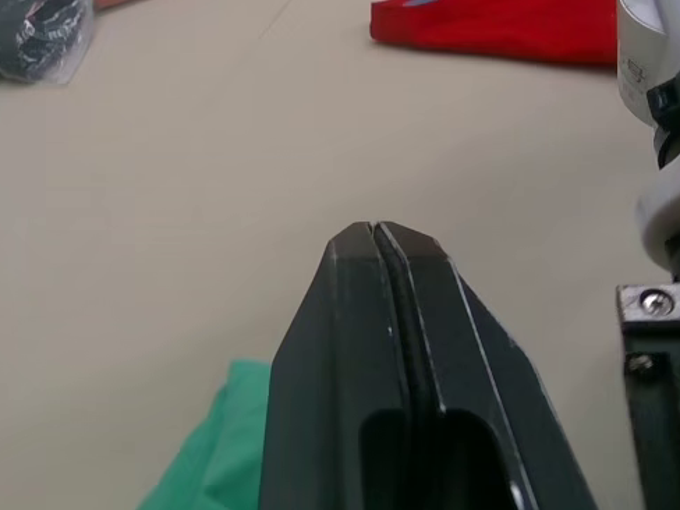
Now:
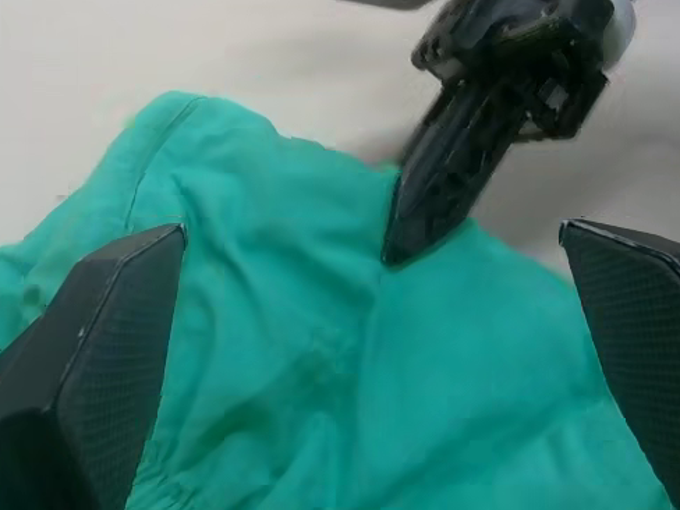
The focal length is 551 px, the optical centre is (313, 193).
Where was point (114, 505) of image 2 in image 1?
on the gripper
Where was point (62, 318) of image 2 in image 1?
on the gripper
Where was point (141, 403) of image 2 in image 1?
on the gripper
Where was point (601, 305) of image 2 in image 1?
on the gripper
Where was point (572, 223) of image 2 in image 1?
on the gripper
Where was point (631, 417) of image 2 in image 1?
on the gripper
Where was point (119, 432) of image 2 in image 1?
on the gripper
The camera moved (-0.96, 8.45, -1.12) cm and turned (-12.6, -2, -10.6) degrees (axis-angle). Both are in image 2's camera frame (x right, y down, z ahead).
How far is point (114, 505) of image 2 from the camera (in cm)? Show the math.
Same point in image 1: it moves with the camera, so can't triangulate
Depth by eye ≈ 6.8 cm
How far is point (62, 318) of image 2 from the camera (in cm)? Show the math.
Same point in image 1: it moves with the camera, so can't triangulate
Depth by eye ≈ 6.5 cm
